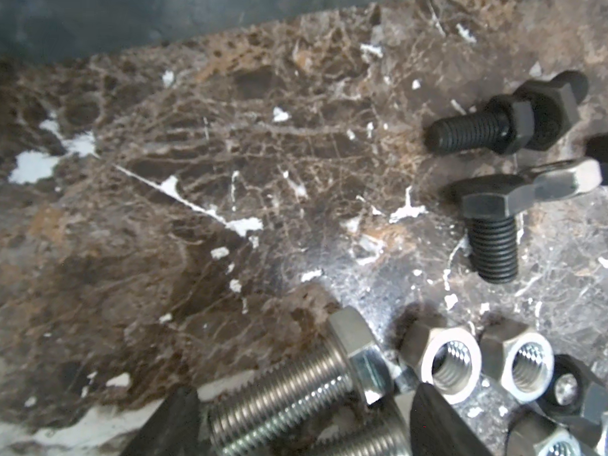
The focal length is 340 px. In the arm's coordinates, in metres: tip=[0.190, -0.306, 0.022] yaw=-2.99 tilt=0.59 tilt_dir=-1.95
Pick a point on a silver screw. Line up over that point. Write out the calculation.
Silver screw: at (344, 366)
Spot straight below the gripper: (301, 404)
Offset right in the picture ≈ 0.011 m
Offset up in the picture ≈ 0.011 m
Picture right, in the arm's axes = (cos(yaw), sin(yaw)) = (cos(-2.99), sin(-2.99)) = (-0.989, -0.151)
Picture up, in the arm's axes = (-sin(yaw), cos(yaw)) = (0.151, -0.989)
Move = offset right × picture right + offset up × picture up = 0.011 × (-0.989, -0.151) + 0.011 × (0.151, -0.989) = (-0.009, -0.013) m
Target = tip + move = (0.190, -0.306) + (-0.009, -0.013) = (0.181, -0.319) m
Length of the move = √((-0.009)² + (-0.013)²) = 0.016 m
Lined up to begin with (within 0.02 m)? 0.016 < 0.02, so yes
